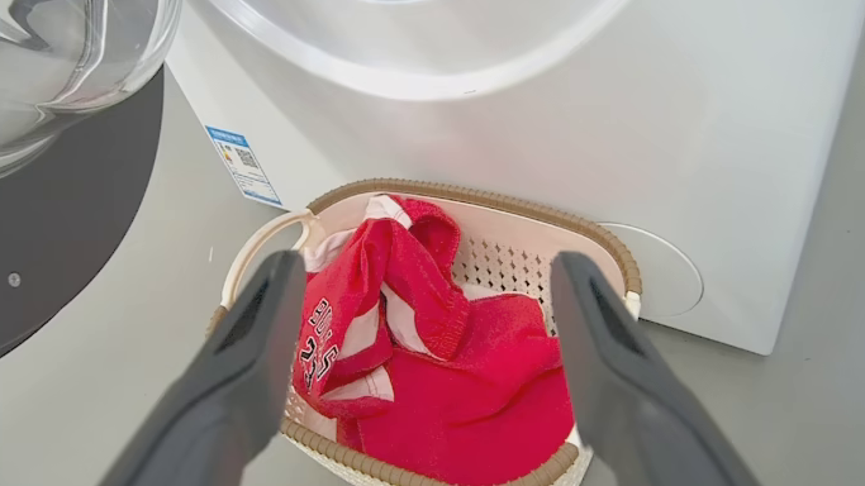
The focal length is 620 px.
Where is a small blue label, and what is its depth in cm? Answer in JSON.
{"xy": [245, 162], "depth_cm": 72.2}
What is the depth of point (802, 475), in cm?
41.9
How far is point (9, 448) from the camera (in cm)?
61.4
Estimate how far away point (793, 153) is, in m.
0.348
